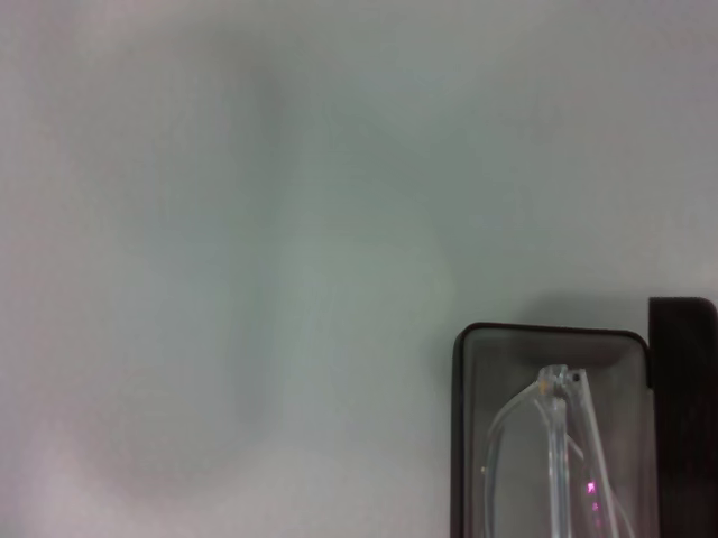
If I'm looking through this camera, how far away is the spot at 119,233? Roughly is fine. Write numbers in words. Twenty-six centimetres.
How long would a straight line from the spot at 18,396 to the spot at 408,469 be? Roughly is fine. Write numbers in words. Fourteen centimetres.
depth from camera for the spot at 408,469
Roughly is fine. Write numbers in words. Twenty-five centimetres.
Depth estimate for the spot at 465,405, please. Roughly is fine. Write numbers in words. Twenty-five centimetres.
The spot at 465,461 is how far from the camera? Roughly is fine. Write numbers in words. Twenty-five centimetres.
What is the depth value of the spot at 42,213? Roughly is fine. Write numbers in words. Twenty-six centimetres.
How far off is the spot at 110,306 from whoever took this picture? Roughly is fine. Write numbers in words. Twenty-six centimetres.
